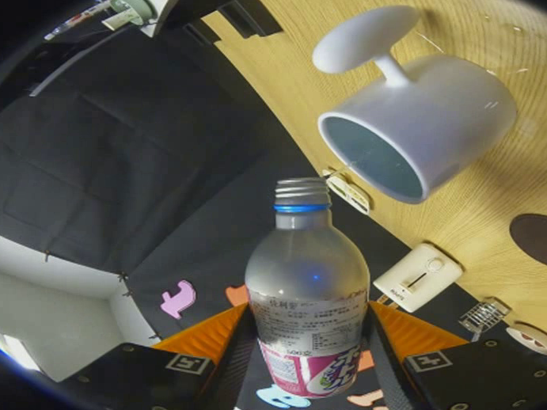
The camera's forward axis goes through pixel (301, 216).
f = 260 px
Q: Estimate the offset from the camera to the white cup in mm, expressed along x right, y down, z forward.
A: 42, -38, 90
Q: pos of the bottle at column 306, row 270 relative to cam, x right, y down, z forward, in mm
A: 3, 26, 105
